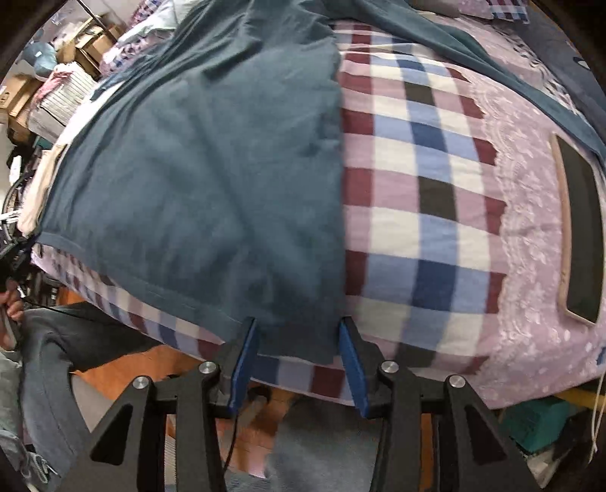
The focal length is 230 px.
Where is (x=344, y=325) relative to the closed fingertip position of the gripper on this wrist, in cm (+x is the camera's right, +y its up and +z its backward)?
(1.9, 0.8, 2.6)

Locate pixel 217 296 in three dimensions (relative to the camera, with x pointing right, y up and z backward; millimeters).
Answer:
(-52, -22, -141)

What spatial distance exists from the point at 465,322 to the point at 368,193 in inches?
3.60

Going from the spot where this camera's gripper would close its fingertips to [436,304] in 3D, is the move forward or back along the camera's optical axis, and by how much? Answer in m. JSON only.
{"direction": "back", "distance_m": 0.022}

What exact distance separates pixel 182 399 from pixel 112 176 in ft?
0.819

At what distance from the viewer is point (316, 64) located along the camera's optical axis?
145 mm

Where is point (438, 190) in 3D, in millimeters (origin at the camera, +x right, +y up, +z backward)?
(82, 42, -115)

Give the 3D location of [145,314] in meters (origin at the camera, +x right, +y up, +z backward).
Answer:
(-0.144, -0.048, -0.180)

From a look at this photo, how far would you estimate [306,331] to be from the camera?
0.120m

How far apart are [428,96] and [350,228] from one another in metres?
0.135

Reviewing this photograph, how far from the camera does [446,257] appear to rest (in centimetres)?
10.9

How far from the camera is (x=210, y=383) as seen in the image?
0.210ft

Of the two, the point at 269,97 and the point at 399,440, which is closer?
the point at 399,440

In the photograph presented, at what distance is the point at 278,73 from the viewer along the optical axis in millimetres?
152

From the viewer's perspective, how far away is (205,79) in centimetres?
17.0

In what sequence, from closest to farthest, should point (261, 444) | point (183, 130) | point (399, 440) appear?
point (399, 440)
point (183, 130)
point (261, 444)

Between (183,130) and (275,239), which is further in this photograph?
(183,130)

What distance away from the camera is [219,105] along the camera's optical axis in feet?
0.512

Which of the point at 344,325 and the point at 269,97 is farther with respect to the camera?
the point at 269,97

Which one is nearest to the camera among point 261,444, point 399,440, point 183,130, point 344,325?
point 399,440

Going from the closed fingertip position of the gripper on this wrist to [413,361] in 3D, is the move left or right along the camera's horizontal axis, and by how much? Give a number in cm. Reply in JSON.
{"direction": "right", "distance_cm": 6.3}

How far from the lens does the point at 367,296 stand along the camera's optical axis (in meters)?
0.117

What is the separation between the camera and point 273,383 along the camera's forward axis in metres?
0.147

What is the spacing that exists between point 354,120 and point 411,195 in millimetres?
65

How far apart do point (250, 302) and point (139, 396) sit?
3.39 inches

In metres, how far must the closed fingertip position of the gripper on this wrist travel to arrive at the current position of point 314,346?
0.014

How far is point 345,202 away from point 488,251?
0.299 ft
